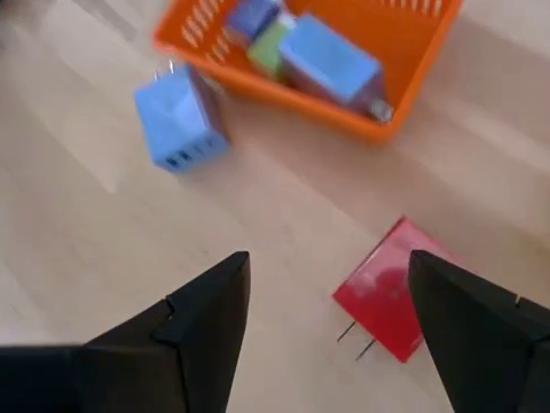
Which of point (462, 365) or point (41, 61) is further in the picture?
point (41, 61)

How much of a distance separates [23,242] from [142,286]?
0.372 feet

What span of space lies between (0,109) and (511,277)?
408mm

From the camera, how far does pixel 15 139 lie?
32.1 centimetres

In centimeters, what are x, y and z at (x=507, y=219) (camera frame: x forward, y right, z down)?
(19.0, 12.4, 0.7)

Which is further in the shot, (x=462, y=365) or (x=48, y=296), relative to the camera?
(x=48, y=296)

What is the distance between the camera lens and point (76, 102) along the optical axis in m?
0.309

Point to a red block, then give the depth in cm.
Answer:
(394,291), 17.5 cm

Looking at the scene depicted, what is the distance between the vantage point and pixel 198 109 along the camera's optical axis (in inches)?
9.27

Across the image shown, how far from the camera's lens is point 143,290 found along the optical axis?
0.250 m

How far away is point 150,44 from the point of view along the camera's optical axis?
11.73 inches

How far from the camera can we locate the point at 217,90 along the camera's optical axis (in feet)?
0.876

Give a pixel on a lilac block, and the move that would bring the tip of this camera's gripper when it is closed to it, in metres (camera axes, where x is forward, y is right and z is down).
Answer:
(181, 115), offset (0.130, -0.076, -0.075)

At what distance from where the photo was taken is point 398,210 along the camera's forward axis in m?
0.209

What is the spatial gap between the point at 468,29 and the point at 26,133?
1.118 ft

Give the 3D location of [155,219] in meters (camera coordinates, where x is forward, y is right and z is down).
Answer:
(0.260, -0.081, 0.009)

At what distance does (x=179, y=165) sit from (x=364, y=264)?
0.462ft

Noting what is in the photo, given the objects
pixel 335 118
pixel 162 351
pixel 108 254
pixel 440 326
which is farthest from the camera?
pixel 108 254

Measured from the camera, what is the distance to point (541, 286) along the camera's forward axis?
7.01 inches
